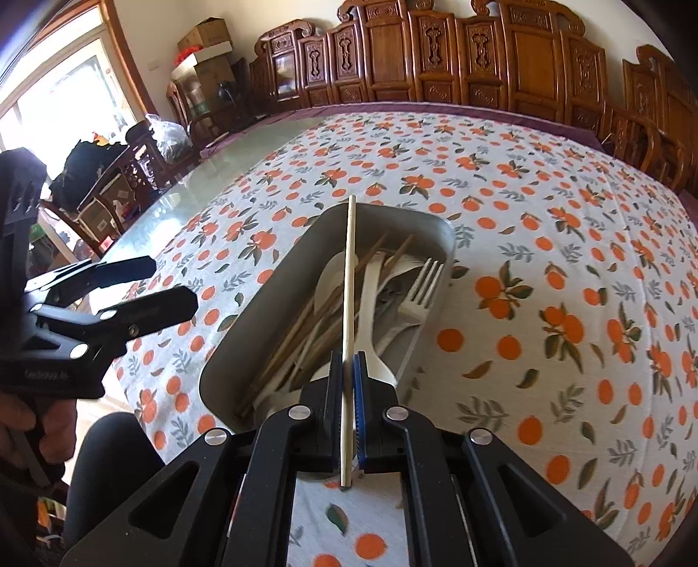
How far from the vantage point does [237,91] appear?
4.352 feet

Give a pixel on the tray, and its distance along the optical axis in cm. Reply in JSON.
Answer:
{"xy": [445, 236], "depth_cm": 20.5}

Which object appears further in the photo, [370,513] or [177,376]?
[177,376]

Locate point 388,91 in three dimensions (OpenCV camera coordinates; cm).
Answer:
(20.8, -102.2, 105.8)

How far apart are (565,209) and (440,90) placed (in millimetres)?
1083

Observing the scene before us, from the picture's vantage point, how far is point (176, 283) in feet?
1.079

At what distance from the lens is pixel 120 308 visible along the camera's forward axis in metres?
0.088

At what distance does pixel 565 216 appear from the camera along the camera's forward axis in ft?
0.803

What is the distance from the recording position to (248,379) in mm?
198

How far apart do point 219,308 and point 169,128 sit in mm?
1909

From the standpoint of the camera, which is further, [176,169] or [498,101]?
[176,169]

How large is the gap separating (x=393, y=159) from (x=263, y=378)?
1.230ft

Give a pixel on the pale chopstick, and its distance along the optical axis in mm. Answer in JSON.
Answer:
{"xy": [349, 279], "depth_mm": 156}

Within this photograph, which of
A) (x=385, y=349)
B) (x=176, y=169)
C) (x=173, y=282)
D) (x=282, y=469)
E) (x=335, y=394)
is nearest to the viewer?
(x=282, y=469)

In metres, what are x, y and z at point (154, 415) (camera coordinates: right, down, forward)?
(-0.201, 0.126, 0.205)

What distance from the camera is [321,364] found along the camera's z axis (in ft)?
0.668

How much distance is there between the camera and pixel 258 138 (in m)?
0.711

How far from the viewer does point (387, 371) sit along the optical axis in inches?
6.75

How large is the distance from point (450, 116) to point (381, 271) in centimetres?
54.2
